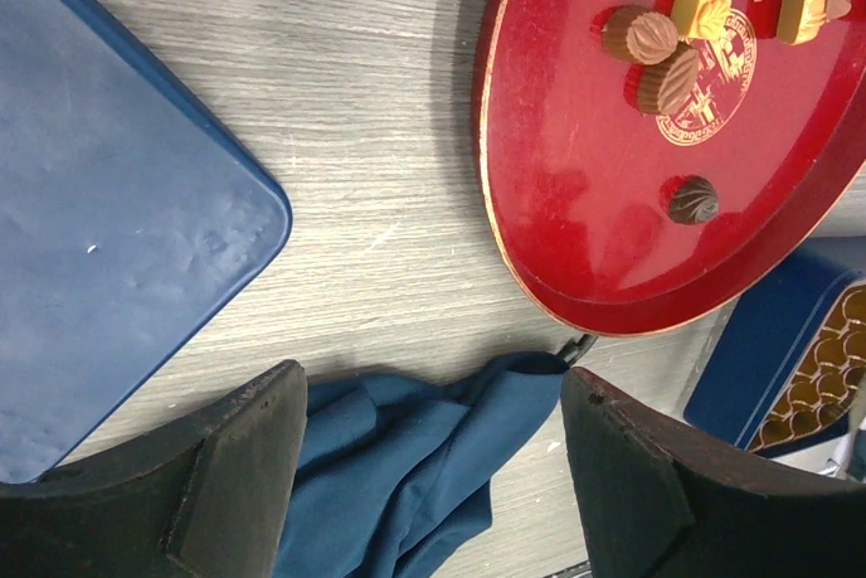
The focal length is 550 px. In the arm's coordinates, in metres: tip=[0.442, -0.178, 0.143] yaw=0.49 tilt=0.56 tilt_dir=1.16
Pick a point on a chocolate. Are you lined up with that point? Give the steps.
Chocolate: at (638, 30)
Going straight down, the gripper lands at: (313, 220)
Offset right in the picture ~ 0.152 m
Offset up in the picture ~ 0.074 m
Picture right, in the arm's axes = (cos(yaw), sin(yaw)) = (cos(0.49), sin(0.49)) = (0.882, 0.471)
Picture up, in the arm's axes = (-sin(yaw), cos(yaw)) = (-0.471, 0.882)
Move = offset right * picture right + offset up * picture up = 0.152 * (0.882, 0.471) + 0.074 * (-0.471, 0.882) = (0.099, 0.137) m
Target = tip + move = (0.442, -0.178) + (0.099, 0.137) = (0.541, -0.041) m
Distance to move = sqrt(0.099**2 + 0.137**2) = 0.169 m
Lined up (within 0.02 m)? 0.169 >= 0.02, so no
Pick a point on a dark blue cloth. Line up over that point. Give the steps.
Dark blue cloth: at (408, 440)
Going straight down, the gripper lands at: (313, 220)
Offset right in the picture ~ 0.031 m
Offset up in the picture ~ -0.122 m
Picture right, in the arm's axes = (cos(yaw), sin(yaw)) = (cos(0.49), sin(0.49)) = (0.882, 0.471)
Picture up, in the arm's axes = (-sin(yaw), cos(yaw)) = (-0.471, 0.882)
Move = offset right * picture right + offset up * picture up = 0.031 * (0.882, 0.471) + (-0.122) * (-0.471, 0.882) = (0.085, -0.093) m
Target = tip + move = (0.442, -0.178) + (0.085, -0.093) = (0.527, -0.271) m
Distance to move = sqrt(0.085**2 + (-0.093)**2) = 0.126 m
Lined up to begin with (within 0.02 m)? 0.126 >= 0.02, so no
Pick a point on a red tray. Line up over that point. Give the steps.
Red tray: at (623, 271)
Going straight down, the gripper lands at: (313, 220)
Offset right in the picture ~ 0.194 m
Offset up in the picture ~ -0.067 m
Picture right, in the arm's axes = (cos(yaw), sin(yaw)) = (cos(0.49), sin(0.49)) = (0.882, 0.471)
Picture up, in the arm's axes = (-sin(yaw), cos(yaw)) = (-0.471, 0.882)
Move = offset right * picture right + offset up * picture up = 0.194 * (0.882, 0.471) + (-0.067) * (-0.471, 0.882) = (0.203, 0.032) m
Target = tip + move = (0.442, -0.178) + (0.203, 0.032) = (0.645, -0.146) m
Distance to move = sqrt(0.203**2 + 0.032**2) = 0.206 m
Lined up to begin with (within 0.02 m)? 0.206 >= 0.02, so no
